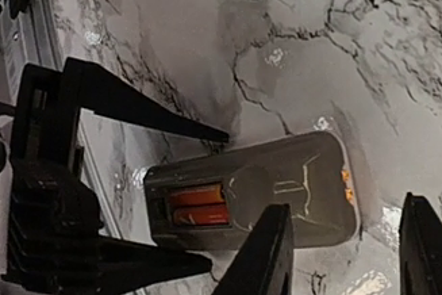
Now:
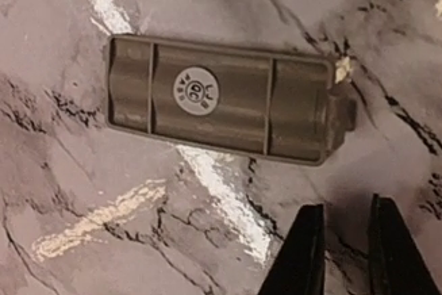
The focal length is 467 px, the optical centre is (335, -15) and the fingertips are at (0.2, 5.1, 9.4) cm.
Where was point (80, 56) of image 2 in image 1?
out of view
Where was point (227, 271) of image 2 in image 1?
[365, 34]
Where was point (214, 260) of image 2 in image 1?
[358, 30]
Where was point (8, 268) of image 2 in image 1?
[231, 103]
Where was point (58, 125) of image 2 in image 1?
out of view
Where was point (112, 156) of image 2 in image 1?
out of view
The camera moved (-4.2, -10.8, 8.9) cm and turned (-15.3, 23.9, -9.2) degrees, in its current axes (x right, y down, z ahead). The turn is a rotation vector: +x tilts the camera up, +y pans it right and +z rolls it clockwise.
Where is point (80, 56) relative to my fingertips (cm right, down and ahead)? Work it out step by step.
In image 1: out of view, so can't triangulate
Depth by eye ~ 10.7 cm
Right of the camera ~ -6.6 cm
Down from the camera ~ 1.8 cm
From the fingertips = (right, down, depth) - fingertips = (-6.6, 1.8, 10.7) - (0.2, 5.1, 9.4) = (-6.8, -3.3, 1.3) cm
Between the fingers? no
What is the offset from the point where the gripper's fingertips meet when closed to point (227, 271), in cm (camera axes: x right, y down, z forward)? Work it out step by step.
In image 1: (365, 34)
Lens distortion: too large to triangulate
Depth by eye ~ 10.0 cm
Right of the camera ~ -2.7 cm
Down from the camera ~ 7.1 cm
From the fingertips = (right, down, depth) - fingertips = (-2.7, 7.1, 10.0) - (0.2, 5.1, 9.4) = (-2.9, 2.0, 0.6) cm
Between the fingers? no
